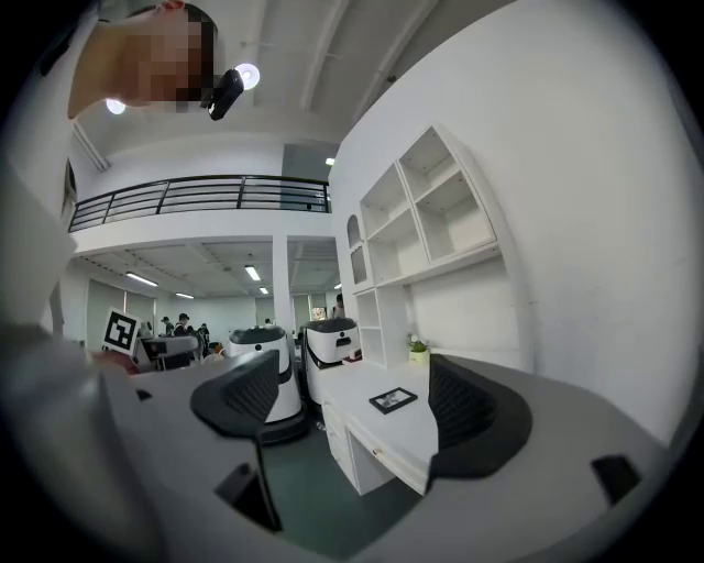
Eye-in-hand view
Out of the spot at (337, 212) and the spot at (244, 249), closest to the camera is the spot at (337, 212).
The camera's distance to the spot at (420, 190) comes out to 79 centimeters.
The spot at (372, 128) and the spot at (286, 217) are 172 centimeters apart.
Measured from the camera, the spot at (336, 365) is 143 centimeters away.
From the viewpoint of this photo, the spot at (310, 147) is 326 centimeters away.
